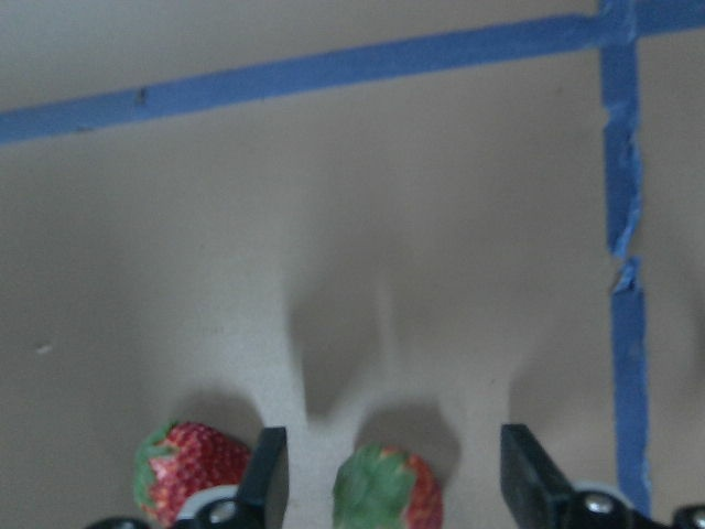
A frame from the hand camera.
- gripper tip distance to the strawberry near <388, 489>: 2 centimetres
